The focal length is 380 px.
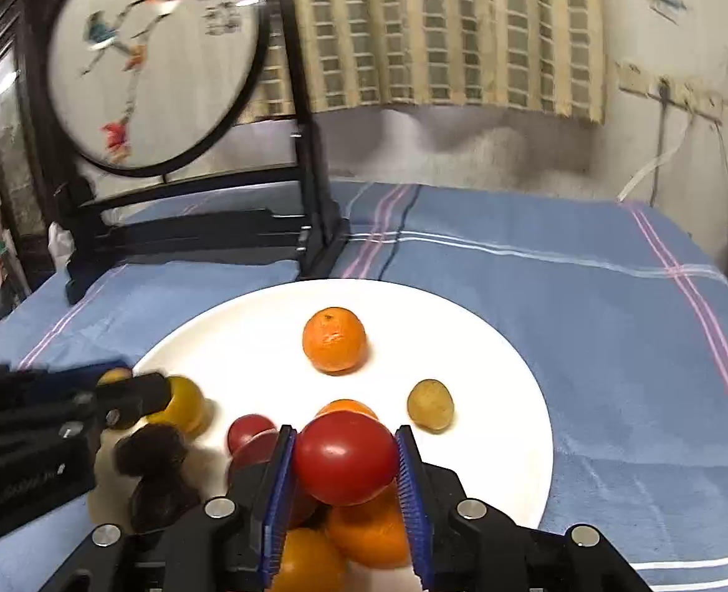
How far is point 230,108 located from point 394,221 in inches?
8.92

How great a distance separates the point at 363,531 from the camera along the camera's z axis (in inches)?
5.00

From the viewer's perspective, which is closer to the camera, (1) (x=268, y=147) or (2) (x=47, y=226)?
(1) (x=268, y=147)

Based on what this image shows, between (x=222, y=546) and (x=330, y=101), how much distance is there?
880mm

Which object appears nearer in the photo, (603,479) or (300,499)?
(300,499)

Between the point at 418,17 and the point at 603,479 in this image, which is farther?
the point at 418,17

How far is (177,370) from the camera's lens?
0.800ft

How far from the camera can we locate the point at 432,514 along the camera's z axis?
0.245 ft

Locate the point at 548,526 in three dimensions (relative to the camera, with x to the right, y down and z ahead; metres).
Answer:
(0.095, 0.111, 0.150)

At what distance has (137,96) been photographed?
0.310 m

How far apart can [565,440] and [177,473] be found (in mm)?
217

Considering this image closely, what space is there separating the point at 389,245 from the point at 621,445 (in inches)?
11.67

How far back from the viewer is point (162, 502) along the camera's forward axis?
0.477ft

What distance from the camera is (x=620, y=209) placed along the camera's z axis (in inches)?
17.75

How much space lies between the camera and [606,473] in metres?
0.167

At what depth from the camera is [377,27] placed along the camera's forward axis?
76.6 cm

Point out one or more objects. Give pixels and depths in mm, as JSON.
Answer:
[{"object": "red fruit", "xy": [346, 458], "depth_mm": 99}]

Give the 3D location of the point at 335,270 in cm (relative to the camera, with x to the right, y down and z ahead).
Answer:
(-2.8, -2.5, 37.9)
